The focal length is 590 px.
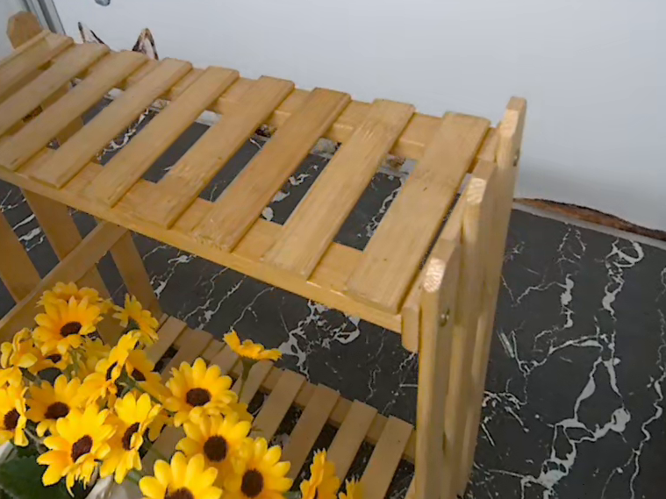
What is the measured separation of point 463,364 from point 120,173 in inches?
6.65

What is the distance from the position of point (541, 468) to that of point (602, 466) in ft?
0.137

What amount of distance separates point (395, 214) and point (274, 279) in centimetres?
4.8

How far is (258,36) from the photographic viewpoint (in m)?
0.679

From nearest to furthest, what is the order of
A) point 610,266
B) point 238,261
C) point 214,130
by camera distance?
point 238,261
point 214,130
point 610,266

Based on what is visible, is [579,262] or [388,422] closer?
[388,422]

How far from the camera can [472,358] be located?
0.288 meters

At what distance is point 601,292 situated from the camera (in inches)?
21.21

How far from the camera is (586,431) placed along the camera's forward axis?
1.495 feet

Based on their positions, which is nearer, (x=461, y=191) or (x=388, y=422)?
(x=461, y=191)

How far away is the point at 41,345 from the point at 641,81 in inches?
19.86

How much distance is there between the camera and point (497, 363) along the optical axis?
49.9 centimetres

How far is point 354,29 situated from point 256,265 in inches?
18.31

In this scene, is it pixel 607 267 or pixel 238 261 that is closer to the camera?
pixel 238 261

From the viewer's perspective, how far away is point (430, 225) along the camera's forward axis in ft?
0.678

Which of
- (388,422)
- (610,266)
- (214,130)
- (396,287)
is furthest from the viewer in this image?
(610,266)

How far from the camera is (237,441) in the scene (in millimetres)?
290

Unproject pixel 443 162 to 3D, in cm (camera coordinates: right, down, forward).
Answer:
(4.2, -3.2, 22.9)

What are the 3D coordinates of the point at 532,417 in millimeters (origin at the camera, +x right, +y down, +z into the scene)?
(150, 119, 466)

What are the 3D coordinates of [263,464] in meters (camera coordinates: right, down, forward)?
(-0.034, 0.095, 0.283)

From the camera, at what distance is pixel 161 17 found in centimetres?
73.2

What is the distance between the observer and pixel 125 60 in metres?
0.314

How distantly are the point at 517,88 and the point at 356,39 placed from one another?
0.563 ft
